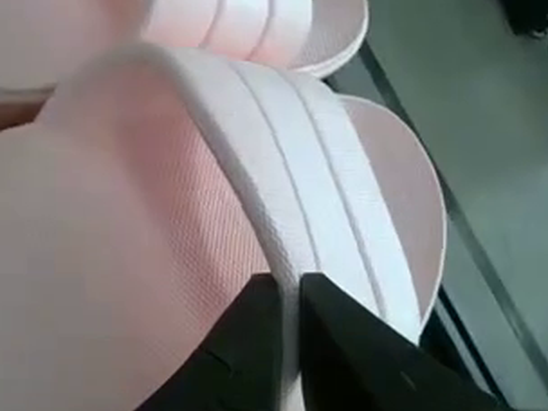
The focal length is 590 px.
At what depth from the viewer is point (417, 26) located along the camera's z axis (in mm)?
2138

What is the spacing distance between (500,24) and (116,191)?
268.3cm

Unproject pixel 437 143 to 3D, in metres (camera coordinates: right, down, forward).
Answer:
(0.532, -0.205, 1.958)

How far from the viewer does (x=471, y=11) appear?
2.405 metres

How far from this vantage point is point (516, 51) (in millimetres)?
2515

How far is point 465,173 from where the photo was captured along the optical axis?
78.57 inches

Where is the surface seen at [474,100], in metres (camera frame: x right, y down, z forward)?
(0.734, -0.389, 2.194)

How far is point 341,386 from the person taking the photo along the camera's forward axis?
0.242 feet

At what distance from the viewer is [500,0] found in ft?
8.522

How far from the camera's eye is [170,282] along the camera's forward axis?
138 millimetres

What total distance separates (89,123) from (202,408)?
0.314 ft

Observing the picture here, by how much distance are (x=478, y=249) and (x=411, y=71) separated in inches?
25.05

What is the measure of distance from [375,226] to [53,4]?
10.3 cm

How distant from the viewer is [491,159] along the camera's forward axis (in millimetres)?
2122

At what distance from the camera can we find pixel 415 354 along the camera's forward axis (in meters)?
0.075

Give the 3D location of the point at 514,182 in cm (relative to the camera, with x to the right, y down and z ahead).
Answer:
(86.2, -8.2, 215.9)
